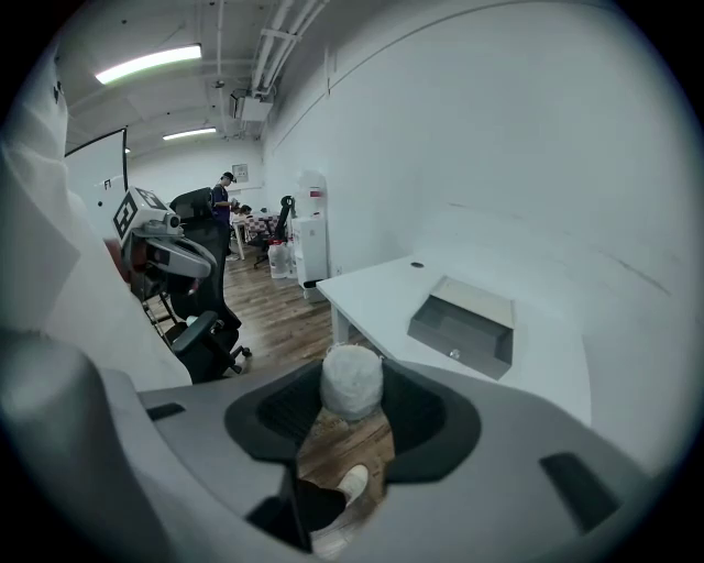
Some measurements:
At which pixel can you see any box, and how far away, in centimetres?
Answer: (461, 324), 40 centimeters
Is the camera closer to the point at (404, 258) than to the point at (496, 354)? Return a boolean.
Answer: false
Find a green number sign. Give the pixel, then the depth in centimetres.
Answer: This image doesn't seem to have a green number sign in it.
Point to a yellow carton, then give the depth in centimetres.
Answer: I can't find the yellow carton in this picture.
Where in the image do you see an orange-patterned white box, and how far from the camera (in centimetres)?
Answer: I can't find the orange-patterned white box in this picture.
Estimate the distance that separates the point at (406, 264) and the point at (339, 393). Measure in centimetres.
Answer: 77 centimeters
